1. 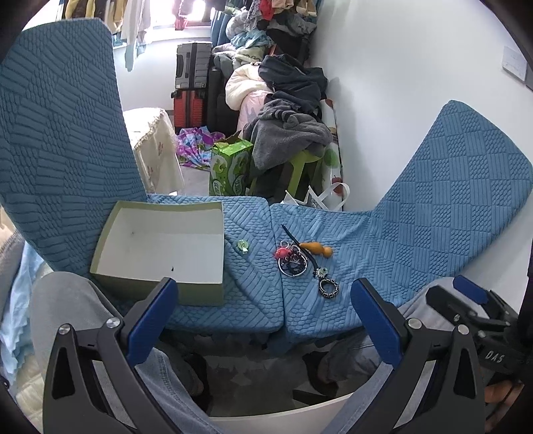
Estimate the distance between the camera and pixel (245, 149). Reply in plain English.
The image puts pixel (245, 149) at a depth of 36.4 inches.
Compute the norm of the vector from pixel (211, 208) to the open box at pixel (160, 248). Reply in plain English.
The distance separating pixel (211, 208) and the open box at pixel (160, 248) is roughly 6.2 inches.
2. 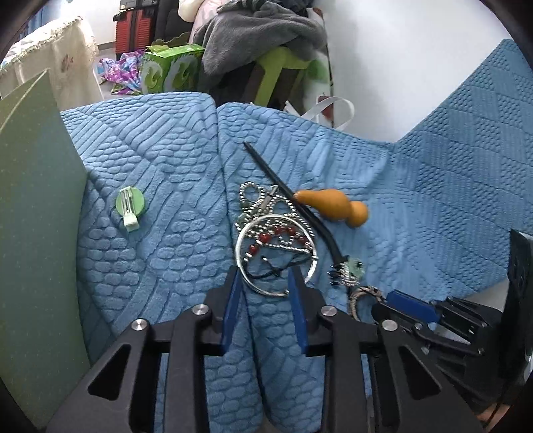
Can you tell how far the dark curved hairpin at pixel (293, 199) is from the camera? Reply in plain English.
In this image, the depth of the dark curved hairpin at pixel (293, 199) is roughly 7.2 inches.
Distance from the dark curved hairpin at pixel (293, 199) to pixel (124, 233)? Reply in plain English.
The 3D distance between pixel (124, 233) and the dark curved hairpin at pixel (293, 199) comes to 5.7 inches.
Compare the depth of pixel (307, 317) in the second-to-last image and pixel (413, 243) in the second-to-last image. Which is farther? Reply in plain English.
Of pixel (307, 317) in the second-to-last image and pixel (413, 243) in the second-to-last image, the one sitting further away is pixel (413, 243) in the second-to-last image.
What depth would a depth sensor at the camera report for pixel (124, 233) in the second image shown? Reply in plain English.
The distance between the lens and pixel (124, 233) in the second image shown is 4.9 inches.
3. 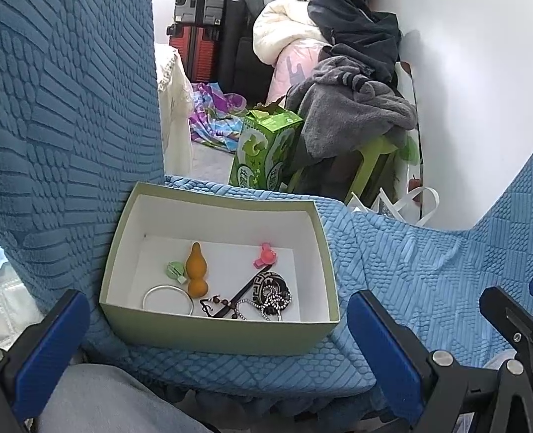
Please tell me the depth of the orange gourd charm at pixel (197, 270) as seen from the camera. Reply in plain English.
Relative to the camera, the orange gourd charm at pixel (197, 270) sits at a depth of 15.8 inches.
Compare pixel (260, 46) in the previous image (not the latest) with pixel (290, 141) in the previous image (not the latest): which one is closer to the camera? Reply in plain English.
Looking at pixel (260, 46) in the previous image (not the latest) and pixel (290, 141) in the previous image (not the latest), the camera sits closer to pixel (290, 141) in the previous image (not the latest).
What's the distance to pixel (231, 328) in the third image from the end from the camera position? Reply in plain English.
The z-distance from the camera to pixel (231, 328) in the third image from the end is 13.5 inches.
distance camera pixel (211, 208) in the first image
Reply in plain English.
The image puts pixel (211, 208) in the first image at a depth of 15.9 inches.
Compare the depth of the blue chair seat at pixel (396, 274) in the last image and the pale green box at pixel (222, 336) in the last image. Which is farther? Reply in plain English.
Of the blue chair seat at pixel (396, 274) in the last image and the pale green box at pixel (222, 336) in the last image, the one sitting further away is the blue chair seat.
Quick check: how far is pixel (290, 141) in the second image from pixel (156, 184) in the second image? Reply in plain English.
Taking depth into account, pixel (290, 141) in the second image and pixel (156, 184) in the second image are 6.2 inches apart.
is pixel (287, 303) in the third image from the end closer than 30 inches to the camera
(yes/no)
Yes.
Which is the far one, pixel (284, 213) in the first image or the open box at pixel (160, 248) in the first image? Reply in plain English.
Looking at pixel (284, 213) in the first image and the open box at pixel (160, 248) in the first image, the one further back is pixel (284, 213) in the first image.
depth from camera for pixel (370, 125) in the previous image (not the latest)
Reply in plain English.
Along the camera's viewing axis, pixel (370, 125) in the previous image (not the latest) is 19.4 inches out.
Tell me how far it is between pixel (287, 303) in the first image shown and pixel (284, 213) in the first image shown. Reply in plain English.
Measured point to point, pixel (287, 303) in the first image shown and pixel (284, 213) in the first image shown are 9.9 inches apart.
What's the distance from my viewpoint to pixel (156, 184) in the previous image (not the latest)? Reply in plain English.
In camera coordinates, pixel (156, 184) in the previous image (not the latest) has a depth of 5.9 inches.
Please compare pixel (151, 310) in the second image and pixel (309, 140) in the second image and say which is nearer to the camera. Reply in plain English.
Of pixel (309, 140) in the second image and pixel (151, 310) in the second image, the one nearer the lens is pixel (151, 310) in the second image.
